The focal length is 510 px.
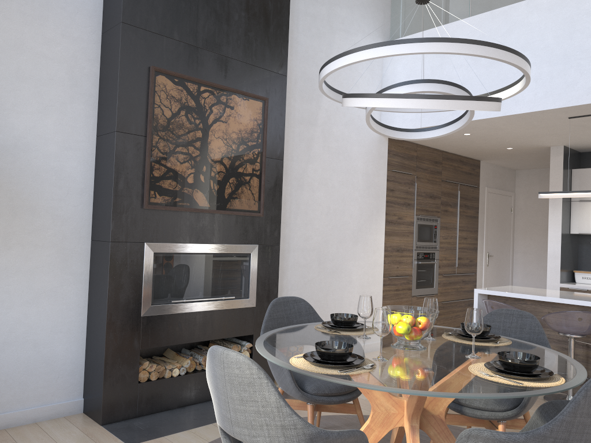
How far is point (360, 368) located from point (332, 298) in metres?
3.30

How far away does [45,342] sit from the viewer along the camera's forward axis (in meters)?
3.41

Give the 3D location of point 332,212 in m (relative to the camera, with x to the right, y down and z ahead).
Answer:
(0.39, -0.09, 5.33)

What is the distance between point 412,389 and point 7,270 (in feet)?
8.80

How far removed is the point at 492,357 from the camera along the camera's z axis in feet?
7.68

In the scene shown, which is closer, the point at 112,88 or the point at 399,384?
the point at 399,384

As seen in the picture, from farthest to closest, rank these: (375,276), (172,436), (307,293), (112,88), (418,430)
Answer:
(375,276)
(307,293)
(112,88)
(172,436)
(418,430)

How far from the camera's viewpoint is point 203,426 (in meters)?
3.41

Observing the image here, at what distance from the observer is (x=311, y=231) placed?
5.11 metres

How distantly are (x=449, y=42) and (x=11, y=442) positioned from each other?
322cm

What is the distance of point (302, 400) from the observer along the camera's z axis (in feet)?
9.30

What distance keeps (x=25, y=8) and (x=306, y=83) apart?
2550 millimetres

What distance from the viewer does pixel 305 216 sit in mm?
5054

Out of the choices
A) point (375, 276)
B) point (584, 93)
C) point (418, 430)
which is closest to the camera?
point (418, 430)

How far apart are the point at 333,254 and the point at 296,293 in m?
0.64

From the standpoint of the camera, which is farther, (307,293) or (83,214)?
(307,293)

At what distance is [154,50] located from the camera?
11.8ft

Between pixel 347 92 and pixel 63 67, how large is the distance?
2.93m

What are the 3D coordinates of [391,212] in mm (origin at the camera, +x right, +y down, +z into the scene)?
(1132, -105, 6031)

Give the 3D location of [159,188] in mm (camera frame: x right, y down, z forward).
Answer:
(-959, -229, 3596)

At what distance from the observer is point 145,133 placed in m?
3.54

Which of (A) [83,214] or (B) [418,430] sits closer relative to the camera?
(B) [418,430]

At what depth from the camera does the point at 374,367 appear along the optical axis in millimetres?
2079
